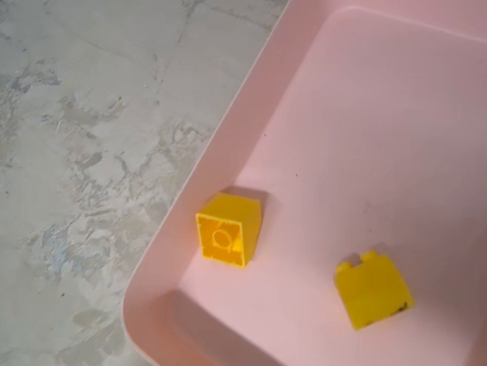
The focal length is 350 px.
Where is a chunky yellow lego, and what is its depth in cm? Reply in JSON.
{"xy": [373, 290], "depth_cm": 17.8}
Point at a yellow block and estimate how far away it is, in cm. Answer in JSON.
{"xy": [230, 217], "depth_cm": 20.5}
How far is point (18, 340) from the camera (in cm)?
26.2
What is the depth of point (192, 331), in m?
0.224
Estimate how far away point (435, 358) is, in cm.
18.6
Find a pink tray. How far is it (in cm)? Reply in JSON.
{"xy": [425, 123], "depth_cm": 21.8}
